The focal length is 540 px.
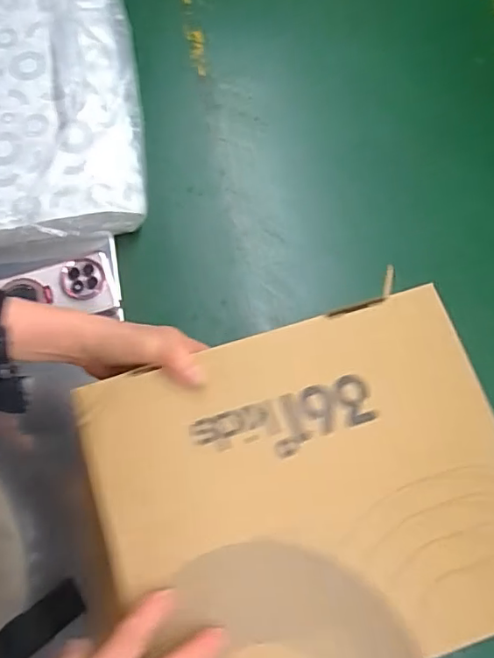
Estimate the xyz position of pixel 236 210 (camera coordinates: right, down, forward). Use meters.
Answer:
(-0.017, -0.152, 0.690)

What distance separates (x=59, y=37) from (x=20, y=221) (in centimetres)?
27.1

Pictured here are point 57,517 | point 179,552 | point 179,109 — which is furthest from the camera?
point 57,517

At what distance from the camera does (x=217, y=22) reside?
78.4 cm

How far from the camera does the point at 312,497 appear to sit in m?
0.415

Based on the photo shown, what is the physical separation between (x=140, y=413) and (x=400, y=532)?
20.1 cm

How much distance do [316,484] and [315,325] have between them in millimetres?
118

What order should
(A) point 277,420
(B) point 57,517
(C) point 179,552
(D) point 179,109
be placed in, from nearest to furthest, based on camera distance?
(C) point 179,552, (A) point 277,420, (D) point 179,109, (B) point 57,517

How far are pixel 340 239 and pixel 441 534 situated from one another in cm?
36.4

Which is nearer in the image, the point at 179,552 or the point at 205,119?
the point at 179,552

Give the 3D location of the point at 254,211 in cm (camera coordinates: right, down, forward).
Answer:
(0.5, -15.1, 69.2)

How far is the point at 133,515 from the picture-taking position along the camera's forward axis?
0.384 m

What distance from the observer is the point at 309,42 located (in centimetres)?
79.4

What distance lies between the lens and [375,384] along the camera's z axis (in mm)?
447

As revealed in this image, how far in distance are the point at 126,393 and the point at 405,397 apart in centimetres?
21.1

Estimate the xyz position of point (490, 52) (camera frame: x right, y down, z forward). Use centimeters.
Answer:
(33.2, -39.4, 82.2)

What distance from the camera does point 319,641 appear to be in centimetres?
39.6

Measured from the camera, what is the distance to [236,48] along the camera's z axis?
2.536 ft

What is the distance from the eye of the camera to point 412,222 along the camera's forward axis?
2.338 feet

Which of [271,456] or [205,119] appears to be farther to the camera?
[205,119]

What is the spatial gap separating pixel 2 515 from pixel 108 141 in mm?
467

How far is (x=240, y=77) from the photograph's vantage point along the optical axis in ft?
2.482
